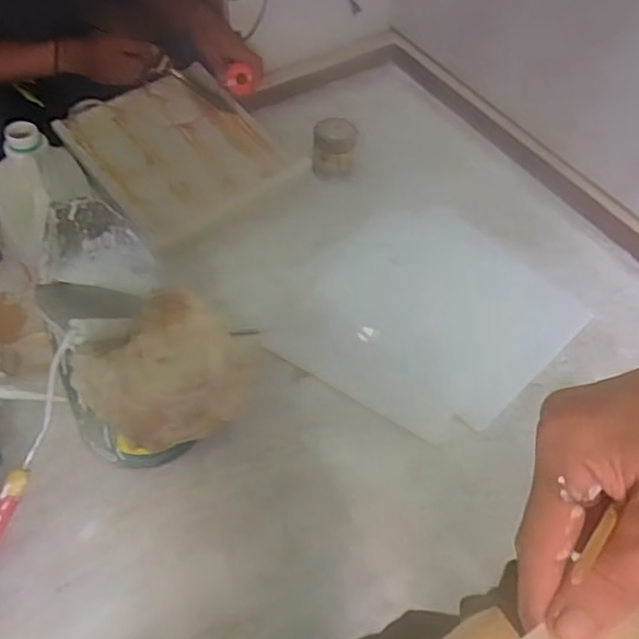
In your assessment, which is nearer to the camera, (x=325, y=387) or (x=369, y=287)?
(x=325, y=387)

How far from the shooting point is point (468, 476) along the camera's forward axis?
0.78m

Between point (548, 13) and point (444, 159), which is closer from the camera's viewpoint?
point (548, 13)

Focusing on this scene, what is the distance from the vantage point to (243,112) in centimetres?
106.3

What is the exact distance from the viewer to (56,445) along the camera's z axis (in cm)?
76.3

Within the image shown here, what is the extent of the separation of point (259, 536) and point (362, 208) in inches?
21.60

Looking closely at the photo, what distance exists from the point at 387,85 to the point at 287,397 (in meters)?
0.68

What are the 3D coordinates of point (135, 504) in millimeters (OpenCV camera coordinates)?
(-218, 219, 745)

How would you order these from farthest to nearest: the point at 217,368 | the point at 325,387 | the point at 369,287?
the point at 369,287 > the point at 325,387 > the point at 217,368

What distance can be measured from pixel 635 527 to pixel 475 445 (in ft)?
1.98

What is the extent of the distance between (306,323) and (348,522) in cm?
29.4

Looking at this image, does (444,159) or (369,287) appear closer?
(369,287)

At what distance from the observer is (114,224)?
60.1 centimetres

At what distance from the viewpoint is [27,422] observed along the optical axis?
2.502ft

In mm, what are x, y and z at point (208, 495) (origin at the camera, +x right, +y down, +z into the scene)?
(-131, 208, 746)

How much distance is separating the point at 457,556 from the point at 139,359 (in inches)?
16.75

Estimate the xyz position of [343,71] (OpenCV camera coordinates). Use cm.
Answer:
(4.4, -46.4, 118.2)

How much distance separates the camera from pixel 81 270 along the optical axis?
2.080 feet

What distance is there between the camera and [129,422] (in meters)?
0.61

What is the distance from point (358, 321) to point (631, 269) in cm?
44.7

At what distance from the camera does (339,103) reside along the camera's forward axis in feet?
3.88

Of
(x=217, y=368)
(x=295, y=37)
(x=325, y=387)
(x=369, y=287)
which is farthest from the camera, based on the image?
(x=295, y=37)

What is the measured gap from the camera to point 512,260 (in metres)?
1.00
